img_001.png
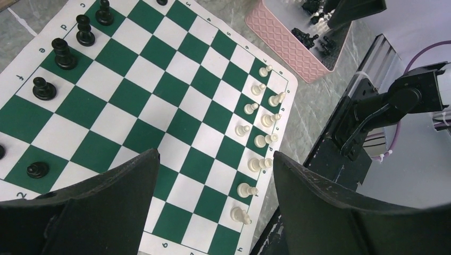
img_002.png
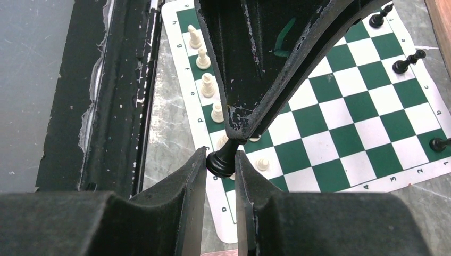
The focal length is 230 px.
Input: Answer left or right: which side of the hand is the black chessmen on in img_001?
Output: left
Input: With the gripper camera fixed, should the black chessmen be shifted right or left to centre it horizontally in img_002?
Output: left
